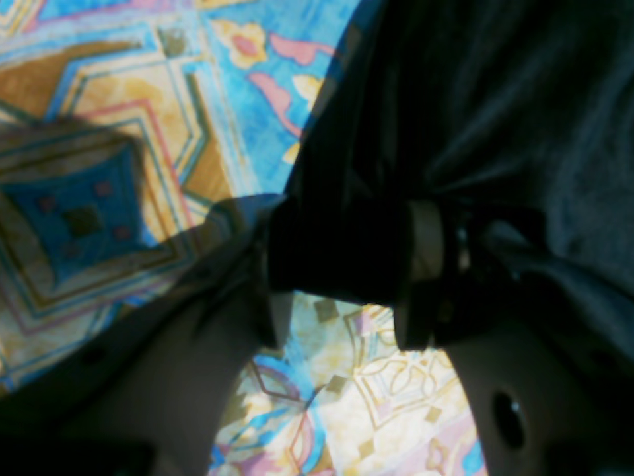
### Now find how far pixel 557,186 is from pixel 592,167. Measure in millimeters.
26

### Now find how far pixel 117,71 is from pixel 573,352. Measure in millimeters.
125

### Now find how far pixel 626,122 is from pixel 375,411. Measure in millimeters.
160

